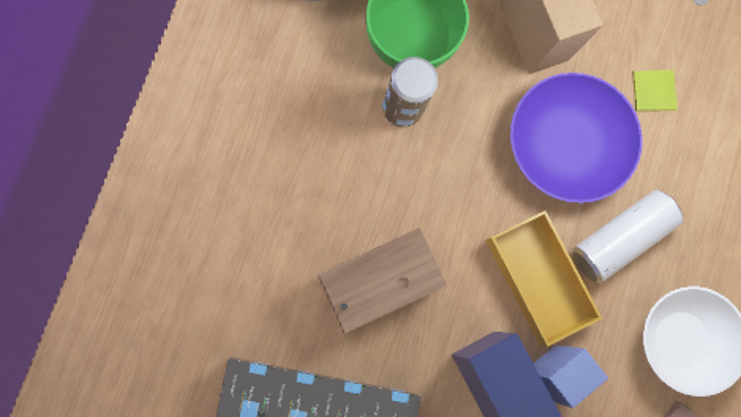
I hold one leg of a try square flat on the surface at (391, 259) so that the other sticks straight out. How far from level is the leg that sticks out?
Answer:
90 degrees
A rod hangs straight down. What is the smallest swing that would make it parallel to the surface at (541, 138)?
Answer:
87 degrees
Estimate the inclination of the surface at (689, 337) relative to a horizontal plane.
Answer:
0 degrees
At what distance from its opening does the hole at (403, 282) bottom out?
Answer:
0.5 centimetres
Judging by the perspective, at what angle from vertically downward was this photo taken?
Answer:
8 degrees
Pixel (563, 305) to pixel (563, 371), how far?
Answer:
14.0 centimetres
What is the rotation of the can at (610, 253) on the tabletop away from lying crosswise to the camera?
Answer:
35 degrees
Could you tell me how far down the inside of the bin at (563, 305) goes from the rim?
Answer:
3.5 centimetres
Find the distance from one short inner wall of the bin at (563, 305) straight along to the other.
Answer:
13.8 centimetres
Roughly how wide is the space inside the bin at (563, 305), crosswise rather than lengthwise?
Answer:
6.9 centimetres
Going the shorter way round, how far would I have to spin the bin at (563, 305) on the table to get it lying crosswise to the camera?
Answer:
64 degrees
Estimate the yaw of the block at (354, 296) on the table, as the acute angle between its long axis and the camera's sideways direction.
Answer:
25 degrees
